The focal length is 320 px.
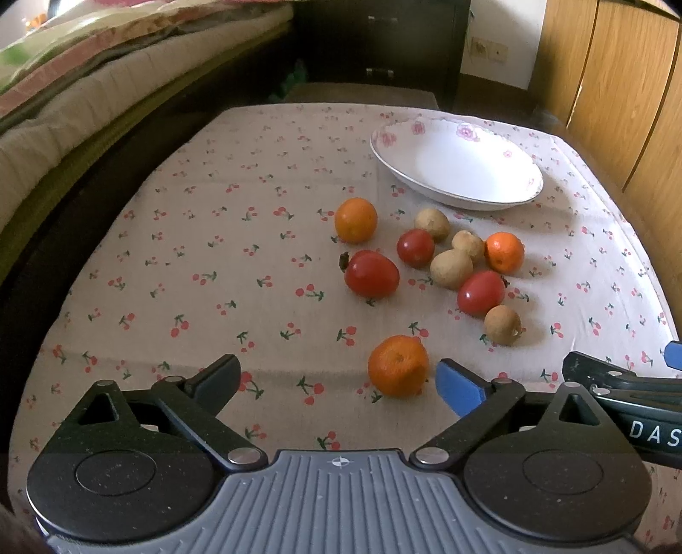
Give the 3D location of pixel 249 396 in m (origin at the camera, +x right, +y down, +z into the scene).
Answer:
(-0.053, 0.063, 0.175)

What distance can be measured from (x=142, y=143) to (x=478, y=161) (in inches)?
15.68

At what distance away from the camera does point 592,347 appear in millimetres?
190

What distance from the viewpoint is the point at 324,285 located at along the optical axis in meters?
0.226

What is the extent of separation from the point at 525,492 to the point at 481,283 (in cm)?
17.3

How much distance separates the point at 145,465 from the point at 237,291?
0.580ft

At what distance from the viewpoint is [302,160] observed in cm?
32.9

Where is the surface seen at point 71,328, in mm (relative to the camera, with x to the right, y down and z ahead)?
(-214, 32, 187)

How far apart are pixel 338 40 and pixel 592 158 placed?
0.938m

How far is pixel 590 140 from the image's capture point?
2.427 feet

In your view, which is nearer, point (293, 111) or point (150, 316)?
point (150, 316)

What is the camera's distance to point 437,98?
0.951 m

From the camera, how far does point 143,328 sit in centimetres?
19.6

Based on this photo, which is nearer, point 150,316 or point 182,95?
point 150,316

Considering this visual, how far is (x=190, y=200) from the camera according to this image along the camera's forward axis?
28.3cm

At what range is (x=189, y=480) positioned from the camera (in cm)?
4.9

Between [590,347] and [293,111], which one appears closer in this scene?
[590,347]
